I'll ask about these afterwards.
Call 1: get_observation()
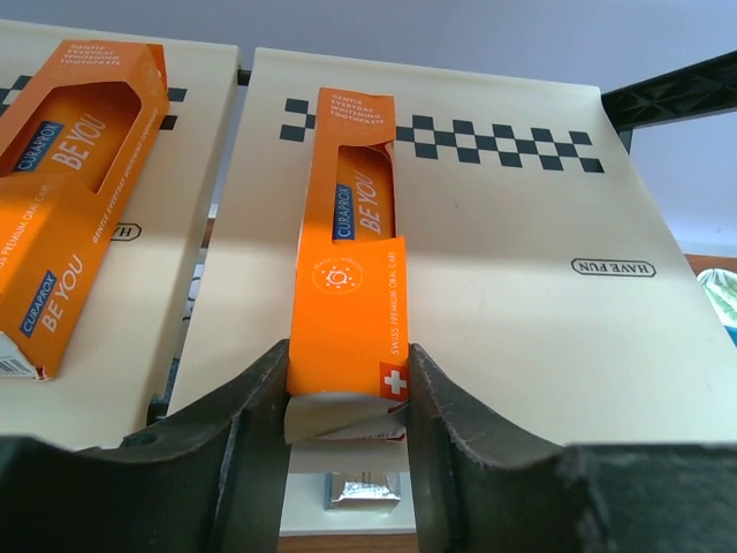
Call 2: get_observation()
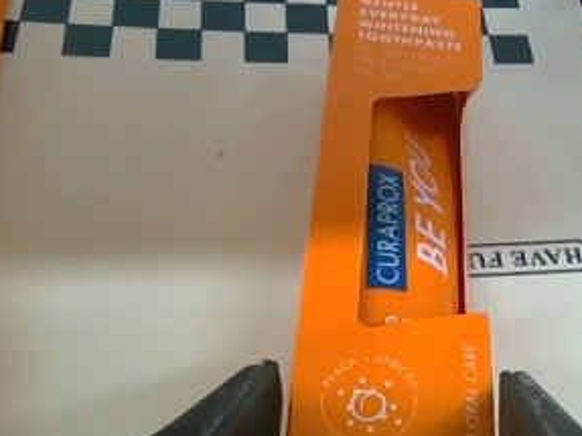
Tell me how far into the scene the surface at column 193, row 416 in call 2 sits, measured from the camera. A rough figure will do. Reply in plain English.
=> 119 millimetres or so.
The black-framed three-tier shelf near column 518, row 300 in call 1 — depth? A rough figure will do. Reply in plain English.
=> 193 millimetres or so.
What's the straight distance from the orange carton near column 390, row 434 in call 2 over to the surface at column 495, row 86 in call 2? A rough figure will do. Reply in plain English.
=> ~129 millimetres
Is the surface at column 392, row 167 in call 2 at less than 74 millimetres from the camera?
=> No.
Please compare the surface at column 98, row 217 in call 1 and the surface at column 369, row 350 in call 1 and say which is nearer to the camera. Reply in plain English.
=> The surface at column 369, row 350 in call 1 is closest.
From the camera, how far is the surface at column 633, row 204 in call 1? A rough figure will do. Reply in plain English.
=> About 241 millimetres from the camera.
